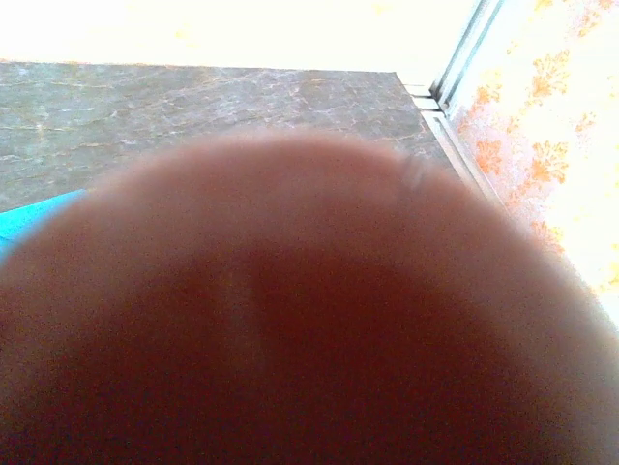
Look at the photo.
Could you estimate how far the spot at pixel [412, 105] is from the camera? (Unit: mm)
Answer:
Roughly 500 millimetres.
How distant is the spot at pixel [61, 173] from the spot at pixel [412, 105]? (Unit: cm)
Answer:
Roughly 40.9 centimetres.
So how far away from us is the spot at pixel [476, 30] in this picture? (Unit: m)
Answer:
Roughly 0.485 metres.
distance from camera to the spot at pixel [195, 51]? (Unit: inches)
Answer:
Roughly 17.8 inches.
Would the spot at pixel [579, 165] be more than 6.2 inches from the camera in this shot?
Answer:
Yes.
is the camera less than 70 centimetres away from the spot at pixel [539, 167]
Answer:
Yes.
